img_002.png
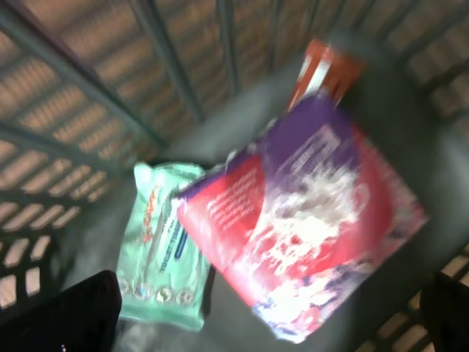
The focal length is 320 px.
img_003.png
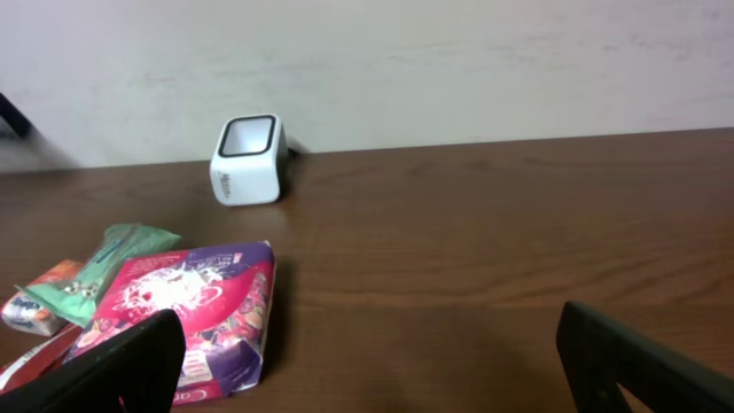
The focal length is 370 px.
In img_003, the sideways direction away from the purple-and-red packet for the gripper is right.
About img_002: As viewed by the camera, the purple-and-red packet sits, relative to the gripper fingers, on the right.
